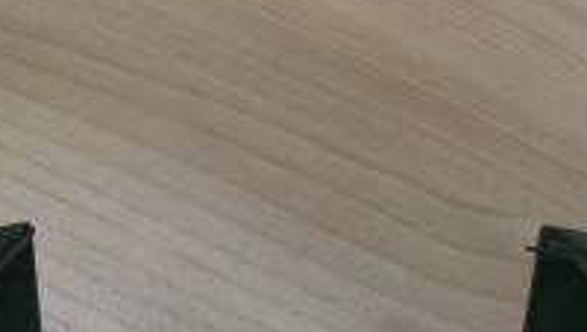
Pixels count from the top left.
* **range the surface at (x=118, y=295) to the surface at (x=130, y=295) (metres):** 0.002
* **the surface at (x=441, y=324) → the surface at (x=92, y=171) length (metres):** 0.076
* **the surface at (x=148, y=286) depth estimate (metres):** 0.119
